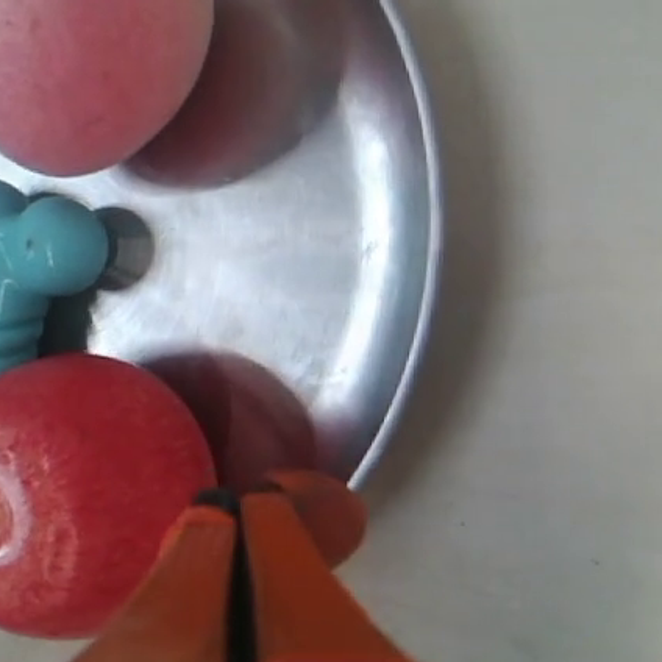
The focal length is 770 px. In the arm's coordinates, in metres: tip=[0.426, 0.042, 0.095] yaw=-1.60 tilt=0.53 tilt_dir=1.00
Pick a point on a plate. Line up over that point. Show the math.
Plate: at (270, 284)
Where the gripper would land: (398, 430)
Error right in the picture ≈ -0.044 m
Error up in the picture ≈ 0.038 m
Picture right, in the arm's axes = (cos(yaw), sin(yaw)) = (cos(-1.60), sin(-1.60)) = (-0.029, -1.000)
Picture up, in the arm's axes = (-sin(yaw), cos(yaw)) = (1.000, -0.029)
Move = error right * picture right + error up * picture up = -0.044 * (-0.029, -1.000) + 0.038 * (1.000, -0.029) = (0.039, 0.043) m
New position = tip + move = (0.426, 0.042) + (0.039, 0.043) = (0.465, 0.085) m
Length of the move = sqrt(0.039^2 + 0.043^2) = 0.058 m
Lined up before moving (within 0.02 m)? 0.058 >= 0.02, so no
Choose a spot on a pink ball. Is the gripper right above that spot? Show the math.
Pink ball: at (66, 85)
Where the gripper would land: (398, 430)
Error right in the picture ≈ -0.077 m
Error up in the picture ≈ 0.088 m
Picture right, in the arm's axes = (cos(yaw), sin(yaw)) = (cos(-1.60), sin(-1.60)) = (-0.029, -1.000)
Picture up, in the arm's axes = (-sin(yaw), cos(yaw)) = (1.000, -0.029)
Move = error right * picture right + error up * picture up = -0.077 * (-0.029, -1.000) + 0.088 * (1.000, -0.029) = (0.090, 0.074) m
New position = tip + move = (0.426, 0.042) + (0.090, 0.074) = (0.516, 0.116) m
Length of the move = sqrt(0.090^2 + 0.074^2) = 0.117 m
Lined up (within 0.02 m)? 0.117 >= 0.02, so no
